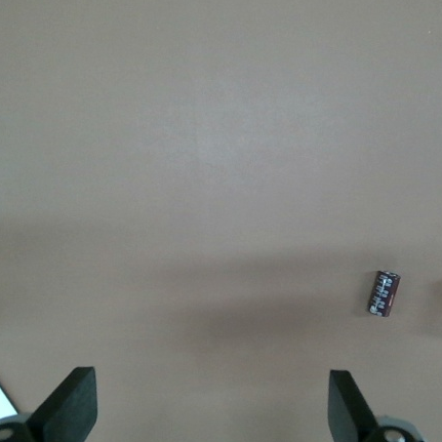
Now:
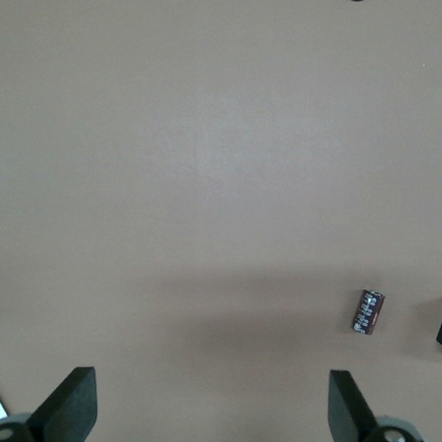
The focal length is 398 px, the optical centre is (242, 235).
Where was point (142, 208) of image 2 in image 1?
[144, 201]
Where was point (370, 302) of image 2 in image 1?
[385, 283]
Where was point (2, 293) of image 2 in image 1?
[7, 297]
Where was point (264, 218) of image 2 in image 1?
[270, 204]
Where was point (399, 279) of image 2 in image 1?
[414, 258]
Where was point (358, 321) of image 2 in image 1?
[374, 303]
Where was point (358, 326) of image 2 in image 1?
[374, 309]
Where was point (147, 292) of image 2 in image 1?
[155, 287]
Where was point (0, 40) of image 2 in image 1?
out of view
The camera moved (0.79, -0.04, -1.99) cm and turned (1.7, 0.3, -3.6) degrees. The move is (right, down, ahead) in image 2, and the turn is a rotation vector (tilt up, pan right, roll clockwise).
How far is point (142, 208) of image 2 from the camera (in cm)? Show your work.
Same point in image 1: (144, 201)
Lens distortion: small
Without the rotation = (144, 201) rotated by (-1.7, -0.3, 3.6) degrees = (144, 207)
Parallax in x = 144 − 142 = 2 px, too small to triangulate
Depth ≈ 59.6 cm
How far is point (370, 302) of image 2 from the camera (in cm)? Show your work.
Same point in image 1: (385, 283)
Lens distortion: small
Without the rotation = (385, 283) rotated by (-1.7, -0.3, 3.6) degrees = (380, 304)
Parallax in x = 380 − 370 = 10 px
Pixels from centre = 380 − 242 = 138 px
Depth = (focal length × move right − pixels from centre × move ahead) / parallax = (398 × 0.79 − 138 × (-1.99)) / 10 = (314.42 − (-274.62)) / 10 = 589.04 / 10 = 58.9 cm
